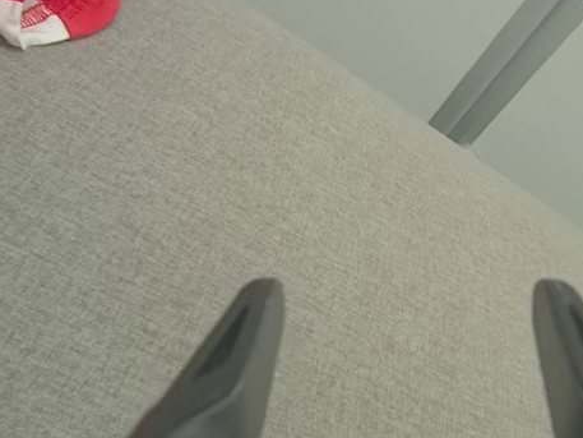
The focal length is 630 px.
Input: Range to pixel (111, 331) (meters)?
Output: 0.206 m
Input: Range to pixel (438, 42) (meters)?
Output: 0.728 m
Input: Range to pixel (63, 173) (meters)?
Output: 0.240 m
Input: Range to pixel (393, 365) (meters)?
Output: 0.250 m
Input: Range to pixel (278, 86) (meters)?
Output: 0.364 m
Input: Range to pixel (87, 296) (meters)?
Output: 0.210 m
